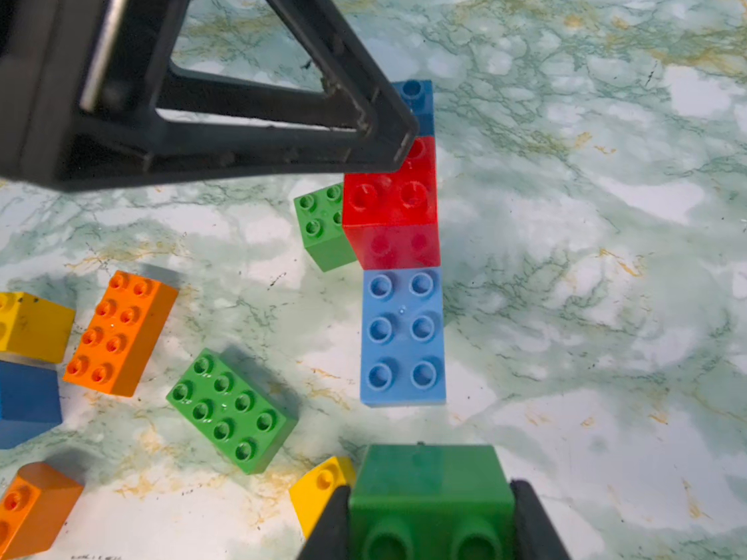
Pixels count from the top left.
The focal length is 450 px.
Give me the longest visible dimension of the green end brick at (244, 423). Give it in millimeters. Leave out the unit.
65
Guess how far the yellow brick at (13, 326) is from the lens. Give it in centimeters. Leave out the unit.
23.8
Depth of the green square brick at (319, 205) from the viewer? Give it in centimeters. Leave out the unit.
25.3
